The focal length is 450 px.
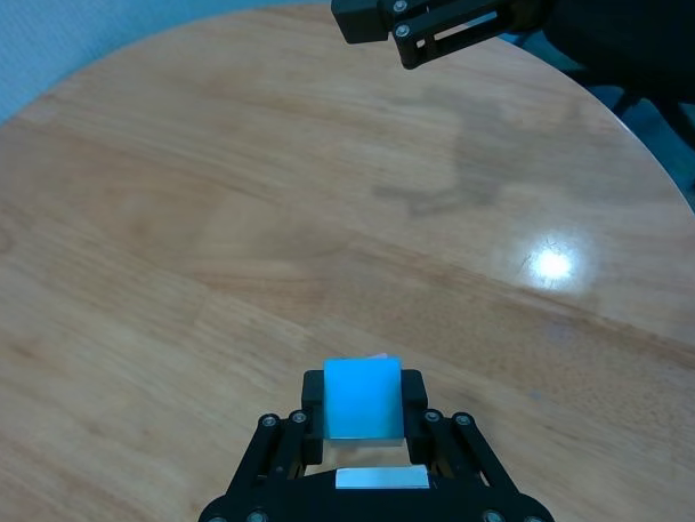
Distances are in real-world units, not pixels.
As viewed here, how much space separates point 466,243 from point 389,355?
0.092 metres

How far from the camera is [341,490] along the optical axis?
10.3cm

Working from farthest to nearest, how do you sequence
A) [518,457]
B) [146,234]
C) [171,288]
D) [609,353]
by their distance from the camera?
1. [146,234]
2. [171,288]
3. [609,353]
4. [518,457]

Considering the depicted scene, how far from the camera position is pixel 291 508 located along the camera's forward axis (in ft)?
0.319

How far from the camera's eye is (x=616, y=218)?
298 mm

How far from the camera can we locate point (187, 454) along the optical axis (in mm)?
254

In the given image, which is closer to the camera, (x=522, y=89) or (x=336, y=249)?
(x=336, y=249)

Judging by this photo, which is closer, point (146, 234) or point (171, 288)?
point (171, 288)

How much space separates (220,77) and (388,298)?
260mm

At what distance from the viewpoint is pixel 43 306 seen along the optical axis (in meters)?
0.307

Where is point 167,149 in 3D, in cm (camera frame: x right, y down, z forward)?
(-14.9, -9.2, 36.5)

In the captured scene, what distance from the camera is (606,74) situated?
0.921 m

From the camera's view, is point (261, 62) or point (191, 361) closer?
point (191, 361)

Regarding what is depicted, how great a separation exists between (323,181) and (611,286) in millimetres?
203

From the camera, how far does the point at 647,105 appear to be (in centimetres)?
131.7

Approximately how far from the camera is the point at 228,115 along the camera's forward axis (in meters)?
0.375

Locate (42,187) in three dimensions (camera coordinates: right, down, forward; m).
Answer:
(-0.251, -0.060, 0.359)

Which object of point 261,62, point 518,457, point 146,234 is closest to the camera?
point 518,457

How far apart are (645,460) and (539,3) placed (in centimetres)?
22.5

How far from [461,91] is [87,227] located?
1.024 ft

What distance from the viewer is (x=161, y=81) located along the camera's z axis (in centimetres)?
40.3

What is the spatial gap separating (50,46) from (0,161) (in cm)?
11.6

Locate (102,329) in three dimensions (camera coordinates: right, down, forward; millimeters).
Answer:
(-165, 46, 295)
